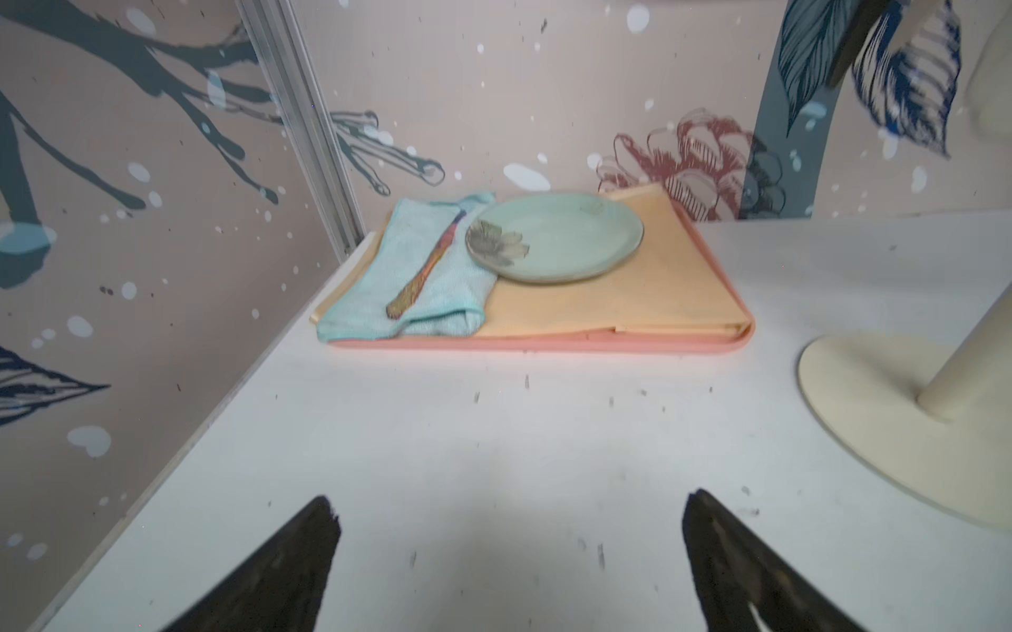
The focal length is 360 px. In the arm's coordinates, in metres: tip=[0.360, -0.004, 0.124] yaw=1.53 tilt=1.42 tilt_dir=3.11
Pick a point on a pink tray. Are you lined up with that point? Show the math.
Pink tray: at (547, 344)
Going straight down, the gripper lands: below the image
Error right in the image ≈ 0.029 m
Error up in the image ≈ 0.178 m
Image right, in the arm's axes = (cos(yaw), sin(yaw)) = (cos(1.53), sin(1.53)) = (0.041, 0.999)
Image up, in the arm's axes = (-sin(yaw), cos(yaw)) = (-0.999, 0.041)
Move = error right × image right + error up × image up = 0.029 × (0.041, 0.999) + 0.178 × (-0.999, 0.041) = (-0.177, 0.036) m
Goal = tip + move = (0.360, -0.004) + (-0.177, 0.036) = (0.183, 0.032) m
Length of the move = √((-0.177)² + 0.036²) = 0.181 m
Lined up (within 0.02 m)? 0.181 ≥ 0.02, so no
